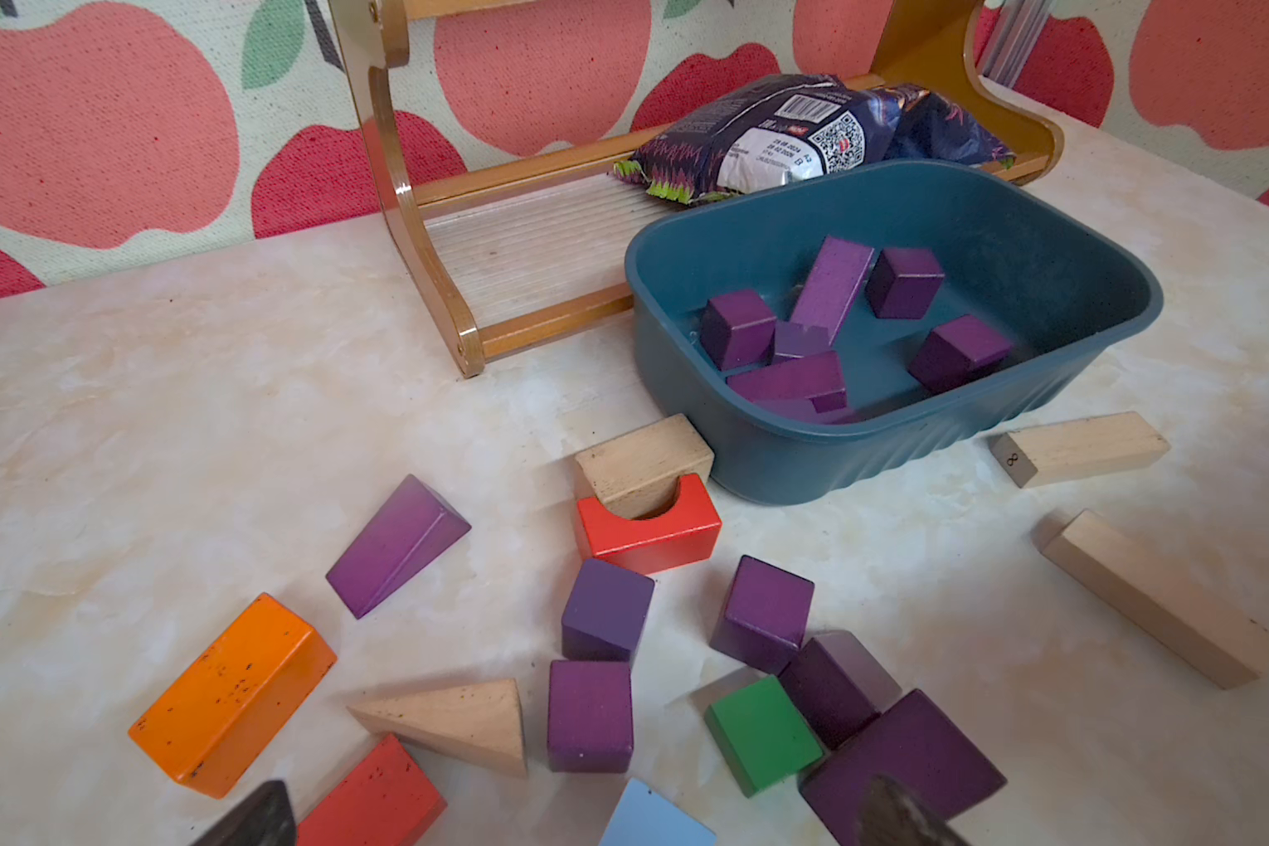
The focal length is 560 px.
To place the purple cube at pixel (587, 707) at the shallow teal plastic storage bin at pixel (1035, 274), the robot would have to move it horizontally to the right in the image.
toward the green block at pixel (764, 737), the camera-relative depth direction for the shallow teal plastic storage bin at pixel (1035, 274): closer
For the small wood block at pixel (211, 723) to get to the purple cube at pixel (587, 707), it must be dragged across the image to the right.
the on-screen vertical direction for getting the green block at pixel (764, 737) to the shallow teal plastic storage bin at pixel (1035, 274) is up
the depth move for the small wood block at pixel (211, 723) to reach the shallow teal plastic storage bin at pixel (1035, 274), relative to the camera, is farther
